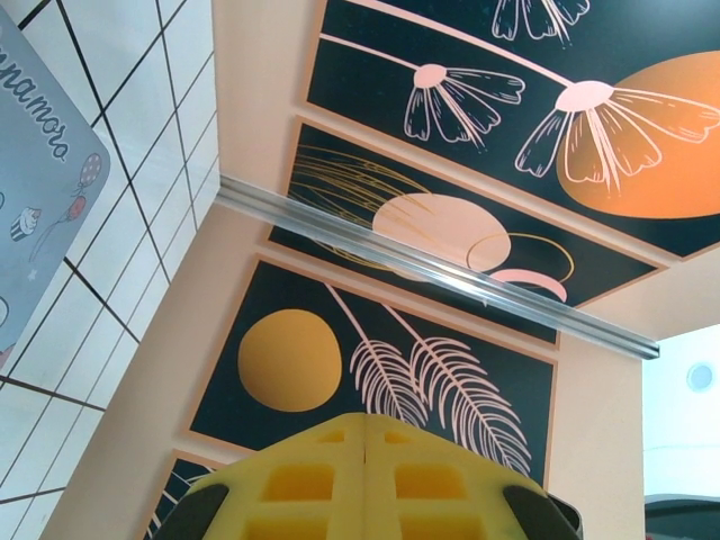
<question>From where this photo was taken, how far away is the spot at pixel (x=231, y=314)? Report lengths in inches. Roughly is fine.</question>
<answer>30 inches</answer>
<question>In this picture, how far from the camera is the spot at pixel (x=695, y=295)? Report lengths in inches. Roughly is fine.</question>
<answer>29 inches</answer>
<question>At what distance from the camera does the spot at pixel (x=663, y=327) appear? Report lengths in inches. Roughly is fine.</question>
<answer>34 inches</answer>
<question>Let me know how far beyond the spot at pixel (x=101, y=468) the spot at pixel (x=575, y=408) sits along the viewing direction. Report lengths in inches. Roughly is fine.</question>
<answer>9 inches</answer>
